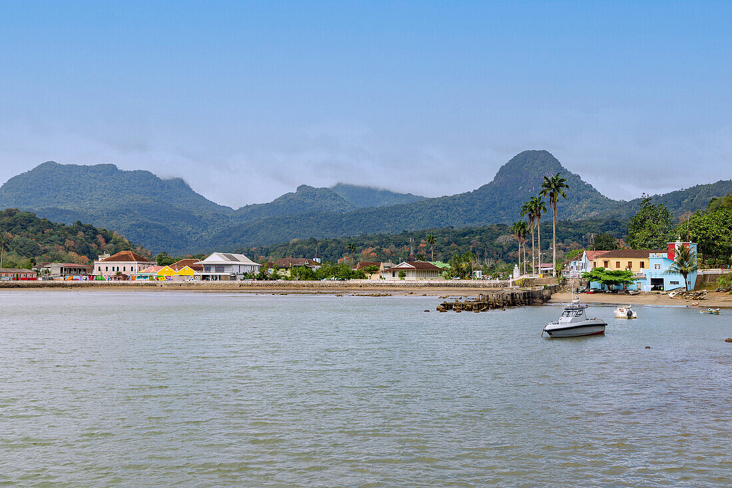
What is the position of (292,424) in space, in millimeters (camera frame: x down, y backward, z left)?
(5650, -18469, 2304)

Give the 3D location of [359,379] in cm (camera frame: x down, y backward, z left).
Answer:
(599, -2603, 31)

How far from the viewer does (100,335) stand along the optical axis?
4444 centimetres

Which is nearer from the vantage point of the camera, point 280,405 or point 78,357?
point 280,405

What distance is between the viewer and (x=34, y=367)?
2906 centimetres

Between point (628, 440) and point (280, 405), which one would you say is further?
point (280, 405)

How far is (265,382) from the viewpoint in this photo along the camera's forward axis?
83.6ft

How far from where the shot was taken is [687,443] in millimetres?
16516

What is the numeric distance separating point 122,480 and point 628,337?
1473 inches

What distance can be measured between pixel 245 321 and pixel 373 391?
3650cm

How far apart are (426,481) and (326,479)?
2310mm

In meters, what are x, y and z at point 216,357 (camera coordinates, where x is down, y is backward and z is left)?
(6.32, -32.94, 8.35)

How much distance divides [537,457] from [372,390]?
9.36 metres

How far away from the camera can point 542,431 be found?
1764 cm

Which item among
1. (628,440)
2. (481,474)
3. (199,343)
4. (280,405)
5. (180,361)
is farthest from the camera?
(199,343)

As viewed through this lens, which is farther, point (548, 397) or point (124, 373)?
point (124, 373)

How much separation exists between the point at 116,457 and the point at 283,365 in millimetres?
15059

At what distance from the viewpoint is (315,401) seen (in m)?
21.8

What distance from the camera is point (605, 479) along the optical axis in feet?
45.0

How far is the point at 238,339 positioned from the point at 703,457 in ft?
104

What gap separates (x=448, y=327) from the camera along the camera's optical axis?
50125 millimetres

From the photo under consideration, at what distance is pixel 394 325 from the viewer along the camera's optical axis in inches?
2079

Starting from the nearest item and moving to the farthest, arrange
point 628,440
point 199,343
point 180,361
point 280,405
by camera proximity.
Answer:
1. point 628,440
2. point 280,405
3. point 180,361
4. point 199,343
